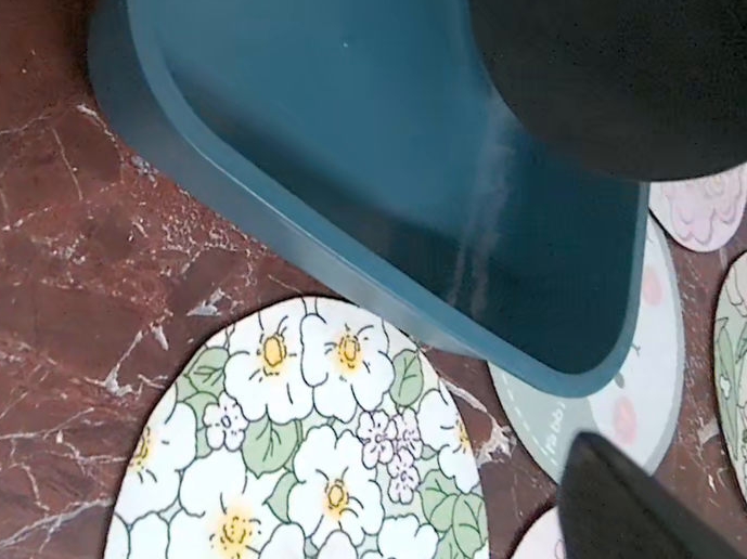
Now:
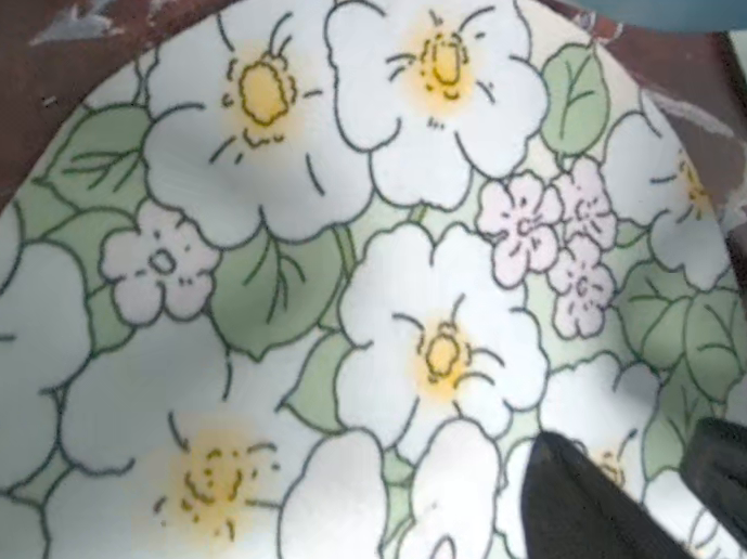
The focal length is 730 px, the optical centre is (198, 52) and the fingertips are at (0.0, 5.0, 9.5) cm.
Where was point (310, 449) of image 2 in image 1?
[274, 528]
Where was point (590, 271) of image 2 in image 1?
[407, 468]
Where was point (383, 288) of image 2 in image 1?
[312, 455]
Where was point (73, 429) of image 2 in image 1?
[184, 491]
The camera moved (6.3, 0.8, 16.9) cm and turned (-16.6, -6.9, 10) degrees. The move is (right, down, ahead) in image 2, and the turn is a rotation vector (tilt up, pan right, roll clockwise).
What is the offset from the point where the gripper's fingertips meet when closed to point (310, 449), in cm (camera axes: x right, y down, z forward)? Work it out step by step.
In image 1: (274, 528)
Lens distortion: small, but non-square pixels can throw off triangulation
Depth by eye ≈ 12.3 cm
Right of the camera ≈ 1.9 cm
Down from the camera ≈ 6.3 cm
Offset = (right, down, depth) − fingertips = (1.9, 6.3, 12.3) − (0.0, 5.0, 9.5) = (1.9, 1.3, 2.8) cm
Between the fingers? no
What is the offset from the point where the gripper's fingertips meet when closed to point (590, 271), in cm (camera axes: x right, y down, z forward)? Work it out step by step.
In image 1: (407, 468)
Lens distortion: small, but non-square pixels can throw off triangulation
Depth by eye ≈ 15.0 cm
Right of the camera ≈ 8.1 cm
Down from the camera ≈ 4.2 cm
Offset = (right, down, depth) − fingertips = (8.1, 4.2, 15.0) − (0.0, 5.0, 9.5) = (8.1, -0.8, 5.5) cm
Between the fingers? no
